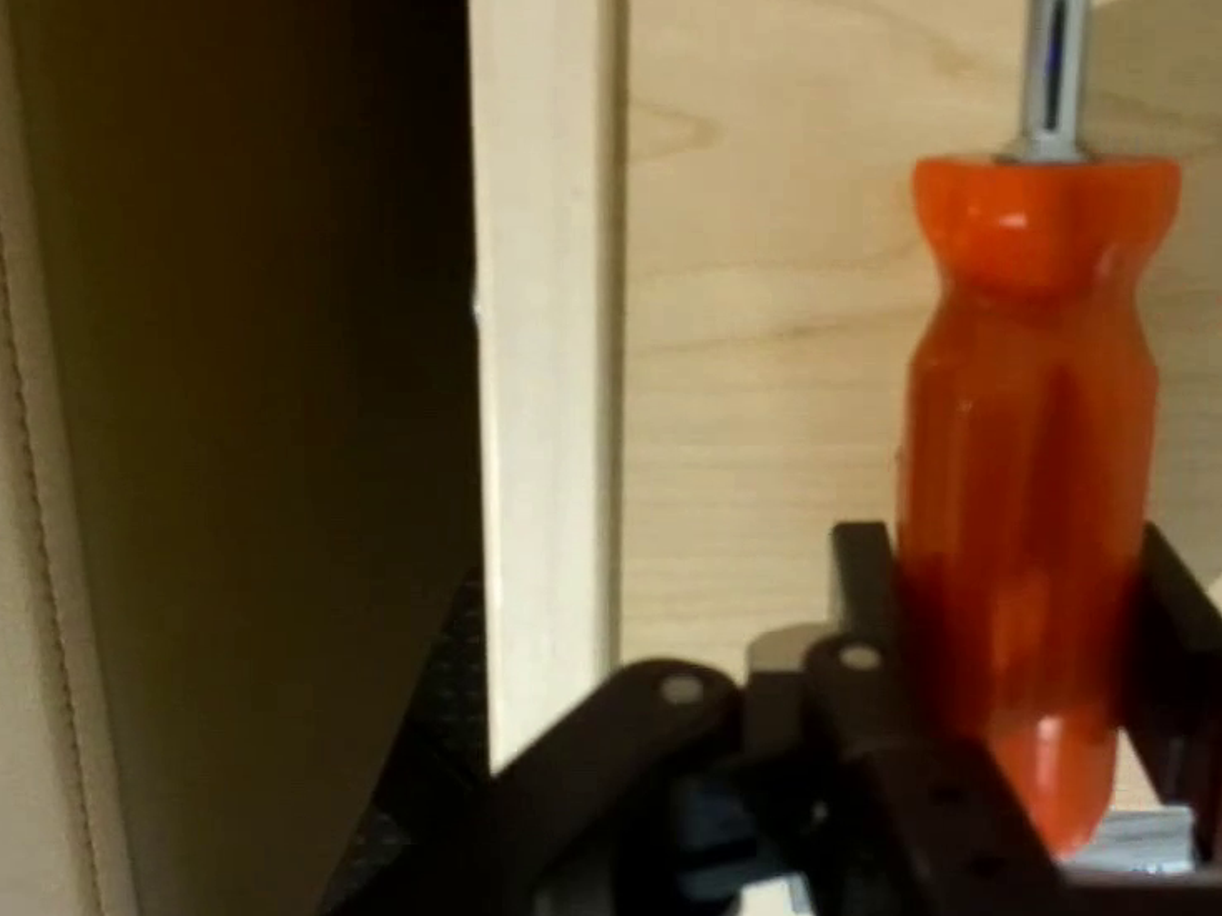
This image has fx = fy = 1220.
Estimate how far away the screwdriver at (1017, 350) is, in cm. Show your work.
Real size ≈ 2.7 cm
Edge pixels: (920, 341), (1154, 365)
Size in the image = √((1154 - 920)² + (365 - 341)²) = 235 px
Distance from the camera = focal length · real size / size in the image = 1220 · 2.7 / 235 = 14.0 cm
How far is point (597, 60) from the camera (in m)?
0.15
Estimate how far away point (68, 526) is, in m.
0.22
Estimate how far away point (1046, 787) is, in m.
0.15
